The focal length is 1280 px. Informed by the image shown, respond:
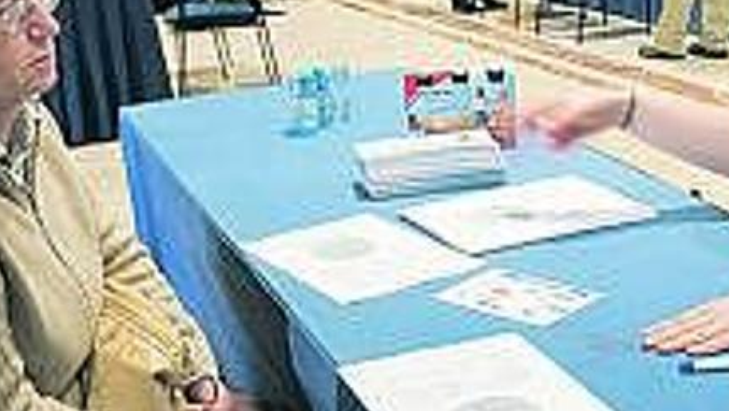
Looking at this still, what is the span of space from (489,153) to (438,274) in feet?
1.63

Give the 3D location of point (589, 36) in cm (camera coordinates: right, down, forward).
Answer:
(132, -99, 743)

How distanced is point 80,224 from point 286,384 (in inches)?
15.9

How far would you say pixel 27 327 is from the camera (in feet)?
5.56

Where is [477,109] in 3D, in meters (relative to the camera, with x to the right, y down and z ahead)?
(0.21, -0.18, 2.38)

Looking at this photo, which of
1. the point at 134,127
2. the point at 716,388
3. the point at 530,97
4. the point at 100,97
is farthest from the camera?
the point at 100,97

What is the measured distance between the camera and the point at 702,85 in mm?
5848

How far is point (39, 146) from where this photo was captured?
194 centimetres

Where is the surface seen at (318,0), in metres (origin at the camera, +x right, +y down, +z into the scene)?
(-0.34, -1.53, 9.61)

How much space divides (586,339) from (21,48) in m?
0.86

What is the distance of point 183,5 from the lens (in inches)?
242

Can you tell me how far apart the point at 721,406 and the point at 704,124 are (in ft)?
2.91

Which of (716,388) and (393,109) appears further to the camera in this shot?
(393,109)

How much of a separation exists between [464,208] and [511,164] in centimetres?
27

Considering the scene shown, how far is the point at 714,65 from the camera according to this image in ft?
20.6

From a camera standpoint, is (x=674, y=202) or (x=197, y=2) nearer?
(x=674, y=202)

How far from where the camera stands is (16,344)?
5.53ft

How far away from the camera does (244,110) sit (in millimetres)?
2888

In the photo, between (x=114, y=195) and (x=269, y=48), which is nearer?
(x=114, y=195)

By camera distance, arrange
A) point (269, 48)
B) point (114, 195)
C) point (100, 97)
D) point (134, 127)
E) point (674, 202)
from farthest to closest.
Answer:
point (269, 48)
point (100, 97)
point (114, 195)
point (134, 127)
point (674, 202)

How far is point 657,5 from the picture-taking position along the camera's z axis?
7.32m

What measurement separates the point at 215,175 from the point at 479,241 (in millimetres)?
681

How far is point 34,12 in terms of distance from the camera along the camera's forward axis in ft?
5.94
